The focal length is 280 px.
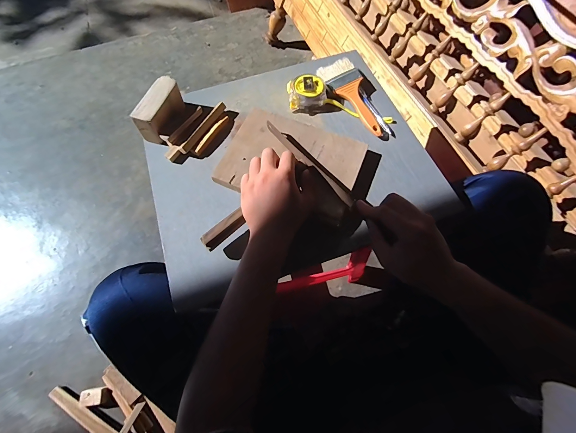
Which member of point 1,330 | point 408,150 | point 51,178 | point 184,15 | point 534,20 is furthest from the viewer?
point 184,15

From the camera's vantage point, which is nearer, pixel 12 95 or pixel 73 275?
pixel 73 275

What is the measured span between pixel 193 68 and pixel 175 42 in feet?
0.691

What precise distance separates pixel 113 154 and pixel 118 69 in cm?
49.7

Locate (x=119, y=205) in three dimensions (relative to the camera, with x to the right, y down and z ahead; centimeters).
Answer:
(-61.9, -4.0, 101.5)

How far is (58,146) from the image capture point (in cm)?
115.7

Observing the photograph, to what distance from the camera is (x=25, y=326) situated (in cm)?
85.8

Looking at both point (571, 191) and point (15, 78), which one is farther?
point (15, 78)

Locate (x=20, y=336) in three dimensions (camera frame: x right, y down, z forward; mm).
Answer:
(-822, 368, 848)

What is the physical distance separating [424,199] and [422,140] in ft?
1.279

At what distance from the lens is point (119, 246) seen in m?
0.972

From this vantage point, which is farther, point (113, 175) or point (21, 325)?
point (113, 175)

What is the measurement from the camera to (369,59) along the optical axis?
870 millimetres

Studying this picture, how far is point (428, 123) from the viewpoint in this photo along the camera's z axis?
0.744 m

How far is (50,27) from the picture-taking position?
1782 mm

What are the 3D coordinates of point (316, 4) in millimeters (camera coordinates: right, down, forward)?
(108, -796, 1036)

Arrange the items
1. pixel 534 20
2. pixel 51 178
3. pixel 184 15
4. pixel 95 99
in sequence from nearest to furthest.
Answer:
pixel 534 20
pixel 51 178
pixel 95 99
pixel 184 15

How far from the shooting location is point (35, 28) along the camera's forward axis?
180.1 centimetres

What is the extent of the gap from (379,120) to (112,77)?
4.460ft

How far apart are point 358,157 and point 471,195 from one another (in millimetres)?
217

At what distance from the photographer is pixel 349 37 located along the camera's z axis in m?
0.927

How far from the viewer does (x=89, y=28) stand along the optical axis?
1.775m

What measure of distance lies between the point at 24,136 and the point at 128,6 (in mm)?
1236
